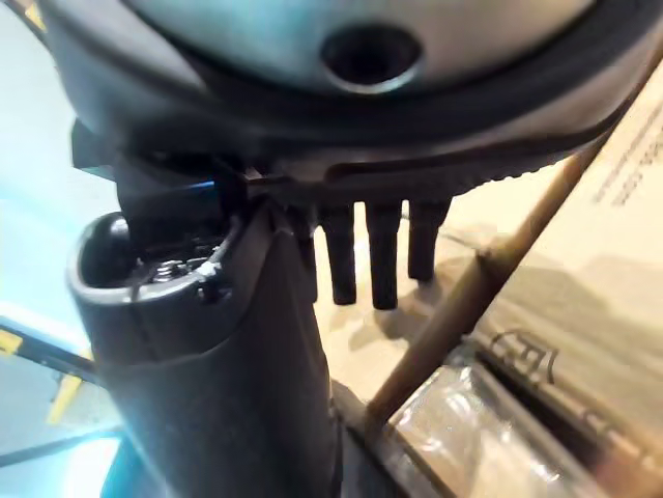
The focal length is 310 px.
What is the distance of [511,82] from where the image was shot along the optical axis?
5.3 centimetres

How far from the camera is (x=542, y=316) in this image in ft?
0.35

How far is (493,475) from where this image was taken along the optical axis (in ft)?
0.27

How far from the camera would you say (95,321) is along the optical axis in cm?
5.2

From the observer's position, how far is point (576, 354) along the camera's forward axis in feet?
0.30

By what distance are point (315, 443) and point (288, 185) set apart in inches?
2.38

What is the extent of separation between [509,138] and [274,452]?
7.8 centimetres

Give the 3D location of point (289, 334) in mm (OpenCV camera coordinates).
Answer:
(-10, 17, 66)

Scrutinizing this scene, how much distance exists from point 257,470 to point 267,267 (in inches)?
1.64

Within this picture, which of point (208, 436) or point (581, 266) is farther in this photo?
point (581, 266)

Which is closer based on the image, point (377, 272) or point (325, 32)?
point (325, 32)

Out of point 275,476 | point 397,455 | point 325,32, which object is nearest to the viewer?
point 325,32

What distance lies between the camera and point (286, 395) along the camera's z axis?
0.07 meters

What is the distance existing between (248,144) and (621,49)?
64 millimetres

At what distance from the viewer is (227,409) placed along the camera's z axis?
58mm

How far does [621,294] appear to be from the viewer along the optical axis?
93 mm

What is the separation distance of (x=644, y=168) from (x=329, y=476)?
0.457 ft

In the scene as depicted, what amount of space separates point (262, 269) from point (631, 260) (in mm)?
110

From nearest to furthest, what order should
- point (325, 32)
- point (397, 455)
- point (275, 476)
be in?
point (325, 32) < point (275, 476) < point (397, 455)

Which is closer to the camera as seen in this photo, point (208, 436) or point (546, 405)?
point (208, 436)

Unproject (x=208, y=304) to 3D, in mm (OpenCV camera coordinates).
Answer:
(-21, 8, 50)

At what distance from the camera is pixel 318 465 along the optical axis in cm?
7.6

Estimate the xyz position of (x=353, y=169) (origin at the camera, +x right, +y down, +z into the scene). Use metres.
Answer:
(0.003, -0.017, 0.065)
